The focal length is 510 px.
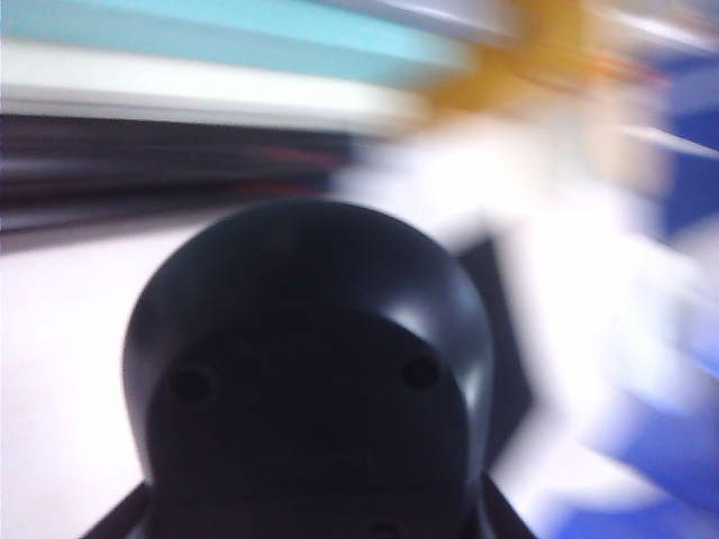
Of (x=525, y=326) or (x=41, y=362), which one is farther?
(x=525, y=326)

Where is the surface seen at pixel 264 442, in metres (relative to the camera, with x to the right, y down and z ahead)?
(-0.015, 0.025, 0.073)

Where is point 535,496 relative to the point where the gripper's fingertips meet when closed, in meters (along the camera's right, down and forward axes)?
(0.157, 0.164, 0.362)

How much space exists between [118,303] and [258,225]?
0.16 m

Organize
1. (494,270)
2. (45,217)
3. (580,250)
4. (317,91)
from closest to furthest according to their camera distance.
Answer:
(45,217), (317,91), (494,270), (580,250)

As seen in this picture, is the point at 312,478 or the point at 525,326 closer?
the point at 312,478

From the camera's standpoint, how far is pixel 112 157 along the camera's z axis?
6.50 inches

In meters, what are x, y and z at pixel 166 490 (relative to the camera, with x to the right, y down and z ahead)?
(-0.030, 0.033, 0.076)

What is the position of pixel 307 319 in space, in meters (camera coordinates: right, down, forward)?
(-0.008, 0.006, 0.067)

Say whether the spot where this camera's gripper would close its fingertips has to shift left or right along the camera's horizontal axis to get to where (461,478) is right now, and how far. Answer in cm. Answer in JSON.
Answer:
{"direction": "right", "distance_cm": 2.3}

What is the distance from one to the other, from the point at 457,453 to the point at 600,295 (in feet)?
1.91

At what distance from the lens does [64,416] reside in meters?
0.19

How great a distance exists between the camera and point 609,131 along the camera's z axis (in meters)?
0.44

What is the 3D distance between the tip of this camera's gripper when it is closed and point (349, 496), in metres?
0.02

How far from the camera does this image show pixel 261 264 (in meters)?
0.07

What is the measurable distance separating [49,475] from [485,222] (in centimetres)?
33.7

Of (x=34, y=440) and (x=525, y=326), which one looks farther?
(x=525, y=326)

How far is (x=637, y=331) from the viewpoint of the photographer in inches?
25.35

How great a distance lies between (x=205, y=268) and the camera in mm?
71

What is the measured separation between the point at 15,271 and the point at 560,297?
1.546 ft

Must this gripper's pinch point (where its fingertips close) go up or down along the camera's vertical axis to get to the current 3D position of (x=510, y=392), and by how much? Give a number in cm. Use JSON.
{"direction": "down", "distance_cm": 6.7}

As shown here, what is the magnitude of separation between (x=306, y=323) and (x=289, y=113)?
0.16m

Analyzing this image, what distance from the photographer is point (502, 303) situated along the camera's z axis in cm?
43.5

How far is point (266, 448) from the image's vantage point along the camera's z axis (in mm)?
74

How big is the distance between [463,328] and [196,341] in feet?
0.12

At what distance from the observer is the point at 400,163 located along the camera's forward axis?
0.34 meters

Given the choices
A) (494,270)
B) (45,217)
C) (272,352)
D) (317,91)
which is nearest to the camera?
(272,352)
